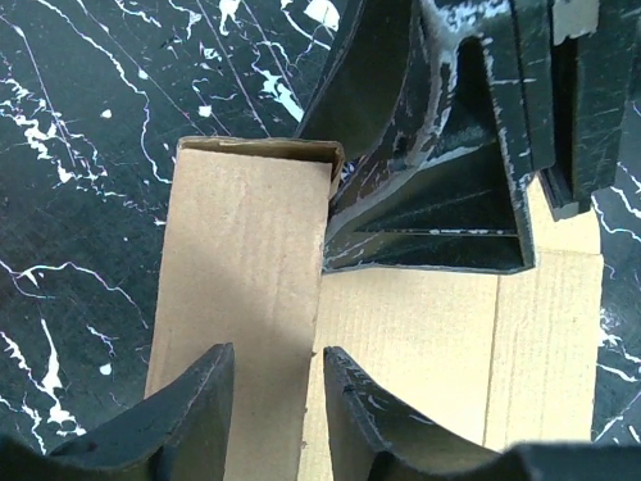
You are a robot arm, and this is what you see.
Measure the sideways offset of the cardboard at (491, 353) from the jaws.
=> 10.5 cm to the right
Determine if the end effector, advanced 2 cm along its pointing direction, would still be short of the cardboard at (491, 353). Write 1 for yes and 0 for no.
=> 1
